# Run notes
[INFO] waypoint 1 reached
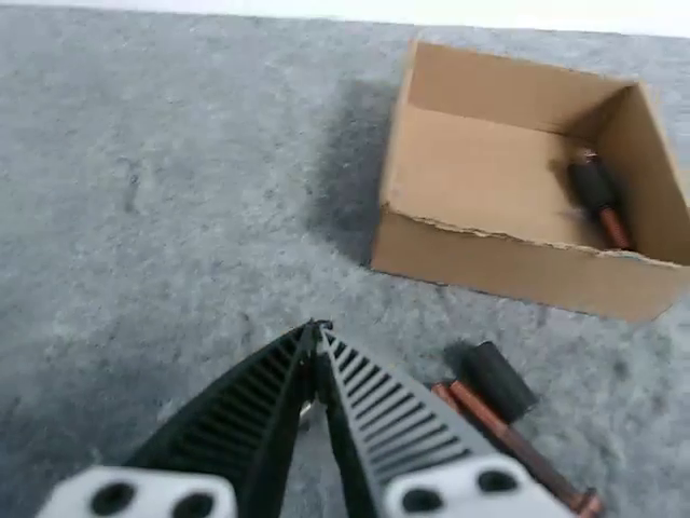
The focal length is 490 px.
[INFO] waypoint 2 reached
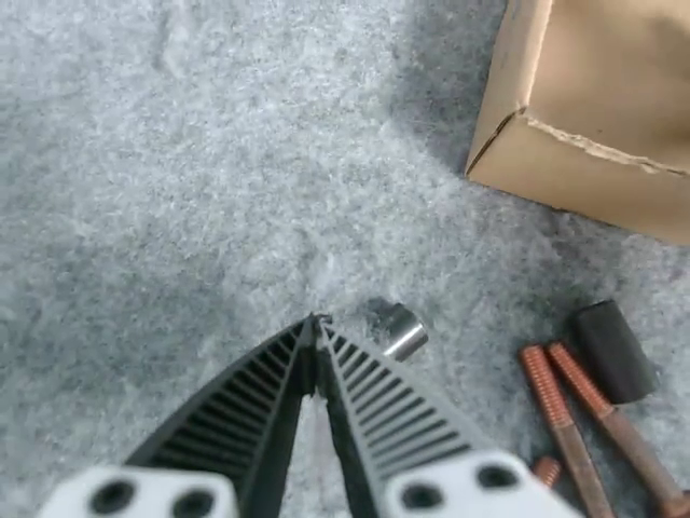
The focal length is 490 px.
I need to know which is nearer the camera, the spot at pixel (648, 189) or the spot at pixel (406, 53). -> The spot at pixel (648, 189) is the nearer one.
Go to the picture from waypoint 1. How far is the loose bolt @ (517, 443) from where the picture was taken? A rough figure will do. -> Looks like 19 cm.
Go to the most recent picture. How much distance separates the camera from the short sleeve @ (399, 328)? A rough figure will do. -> Maybe 16 cm.
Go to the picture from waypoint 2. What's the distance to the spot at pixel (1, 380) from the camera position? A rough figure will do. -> The depth is 16 cm.
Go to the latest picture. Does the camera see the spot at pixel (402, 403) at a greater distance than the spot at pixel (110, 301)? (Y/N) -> N.
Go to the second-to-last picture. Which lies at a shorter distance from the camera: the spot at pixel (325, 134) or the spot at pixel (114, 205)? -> Closer: the spot at pixel (114, 205)
